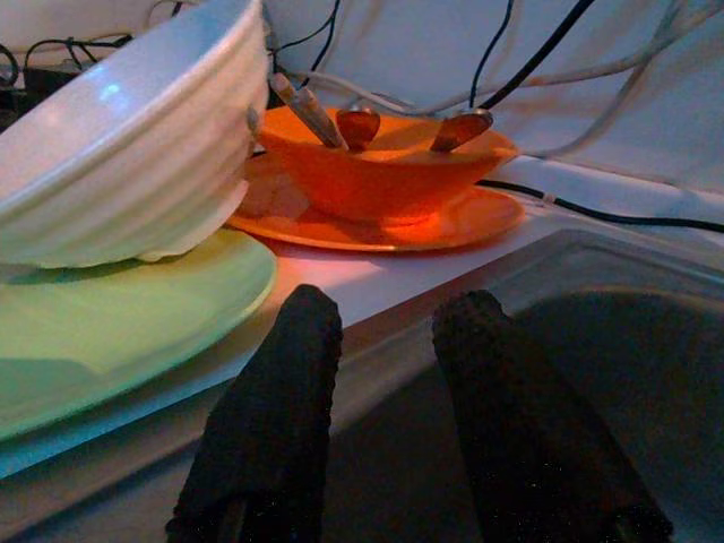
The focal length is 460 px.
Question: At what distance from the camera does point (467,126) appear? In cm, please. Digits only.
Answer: 21.6

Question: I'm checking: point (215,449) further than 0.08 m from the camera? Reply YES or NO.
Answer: NO

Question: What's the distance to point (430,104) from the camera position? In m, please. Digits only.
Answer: 0.442

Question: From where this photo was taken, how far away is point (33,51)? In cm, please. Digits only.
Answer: 56.9

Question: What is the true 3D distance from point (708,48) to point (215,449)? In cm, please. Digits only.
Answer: 39.0

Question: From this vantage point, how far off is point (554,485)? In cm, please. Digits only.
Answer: 5.9

